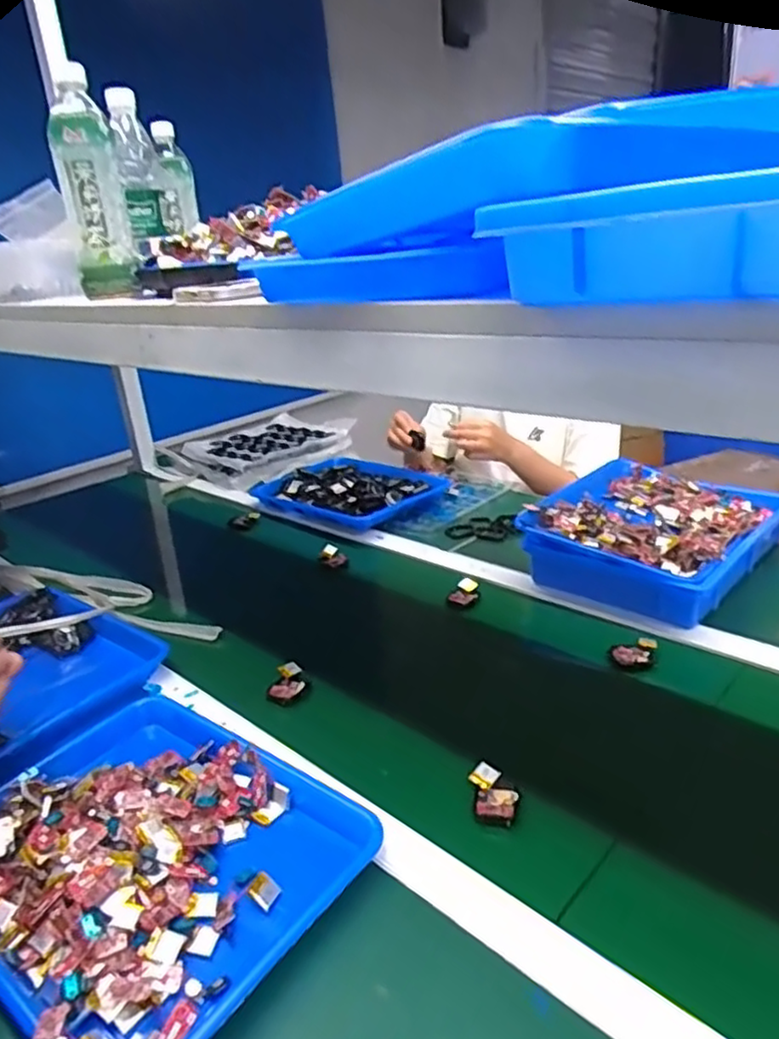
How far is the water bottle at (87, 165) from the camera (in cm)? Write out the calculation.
Opposite edges: (65, 62), (119, 296)
Real span ≈ 24.1 cm
Span in the image = √((119 − 65)² + (296 − 62)²) = 240 px
Focal length ≈ 680 px
Distance = focal length × real span ÷ span in the image = 680 × 24.1 ÷ 240 = 68.3 cm
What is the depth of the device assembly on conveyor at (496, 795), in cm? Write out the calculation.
Opposite edges: (485, 761), (485, 824)
Real span ≈ 5.4 cm
Span in the image = 824 − 761 = 63 px
Distance = focal length × real span ÷ span in the image = 680 × 5.4 ÷ 63 = 58.3 cm
